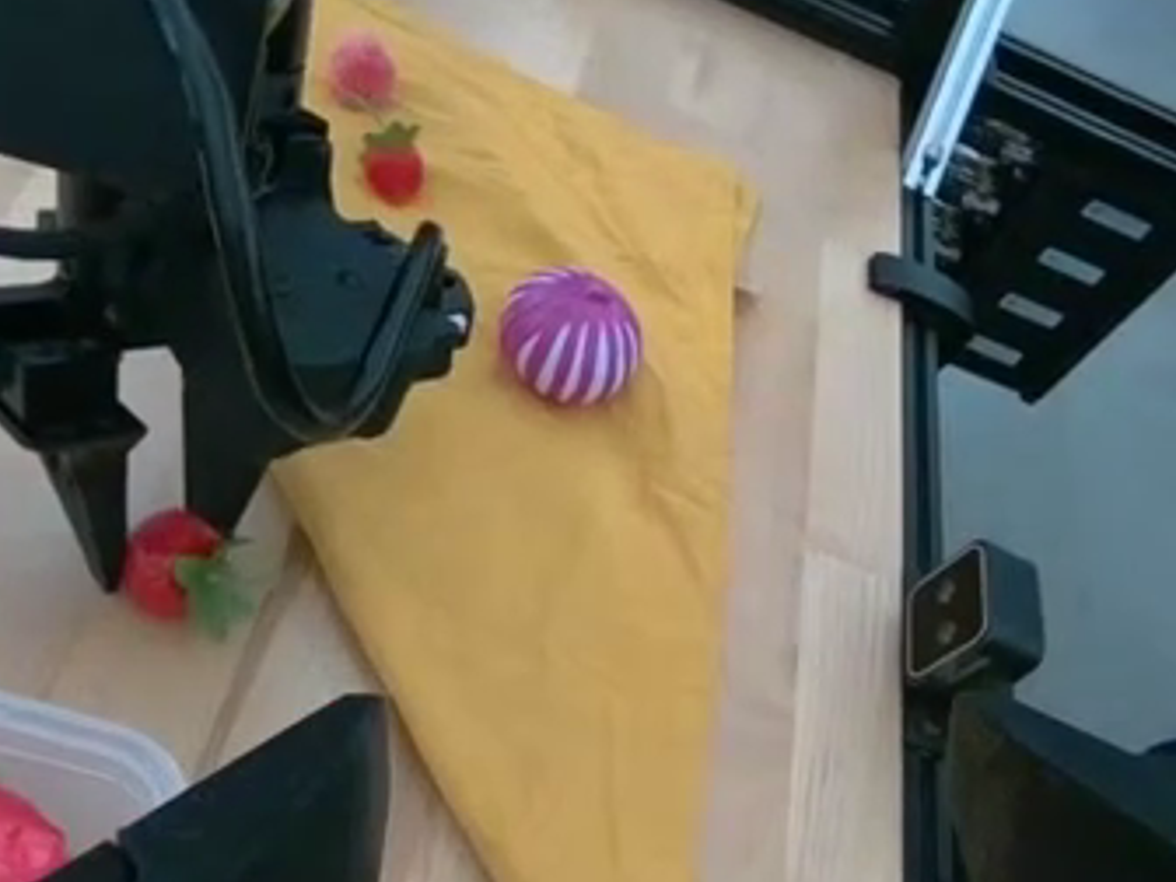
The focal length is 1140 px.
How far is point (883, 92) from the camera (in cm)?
68.1
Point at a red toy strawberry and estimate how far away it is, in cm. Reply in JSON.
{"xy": [183, 582], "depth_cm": 33.9}
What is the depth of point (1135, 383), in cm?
211.3
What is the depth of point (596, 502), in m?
0.423
